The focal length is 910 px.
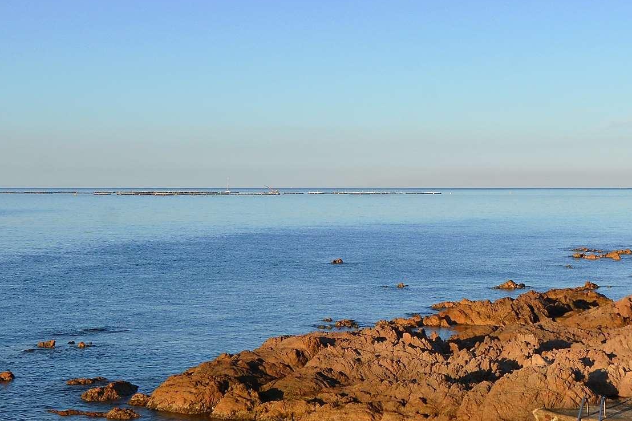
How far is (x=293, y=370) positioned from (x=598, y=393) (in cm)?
1148

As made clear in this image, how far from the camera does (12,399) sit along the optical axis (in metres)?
32.8

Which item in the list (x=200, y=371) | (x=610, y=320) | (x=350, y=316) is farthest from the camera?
(x=350, y=316)

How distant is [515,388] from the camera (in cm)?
2605

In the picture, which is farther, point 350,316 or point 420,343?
point 350,316

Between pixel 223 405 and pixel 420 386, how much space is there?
645cm

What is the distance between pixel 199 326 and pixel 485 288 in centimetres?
2600

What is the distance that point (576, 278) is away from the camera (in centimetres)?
7207

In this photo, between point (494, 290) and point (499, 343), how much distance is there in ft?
105

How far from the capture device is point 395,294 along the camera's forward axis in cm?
6152

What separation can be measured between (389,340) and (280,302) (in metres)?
23.1

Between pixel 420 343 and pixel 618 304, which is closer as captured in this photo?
pixel 420 343

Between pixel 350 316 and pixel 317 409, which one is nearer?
pixel 317 409

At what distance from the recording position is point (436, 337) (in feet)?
118

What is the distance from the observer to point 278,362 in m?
33.2

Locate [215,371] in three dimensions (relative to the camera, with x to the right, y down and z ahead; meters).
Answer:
(-3.43, 5.67, 32.31)

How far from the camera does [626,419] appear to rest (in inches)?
875

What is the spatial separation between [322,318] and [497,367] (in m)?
20.7

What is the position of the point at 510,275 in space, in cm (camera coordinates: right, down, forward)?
(1644, 559, 7503)

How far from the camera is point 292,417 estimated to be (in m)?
28.8

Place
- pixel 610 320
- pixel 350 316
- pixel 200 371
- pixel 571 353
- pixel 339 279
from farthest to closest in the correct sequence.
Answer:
pixel 339 279 → pixel 350 316 → pixel 610 320 → pixel 200 371 → pixel 571 353

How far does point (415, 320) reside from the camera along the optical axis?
4544cm

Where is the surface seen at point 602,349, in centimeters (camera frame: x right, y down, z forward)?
(908, 444, 2799)
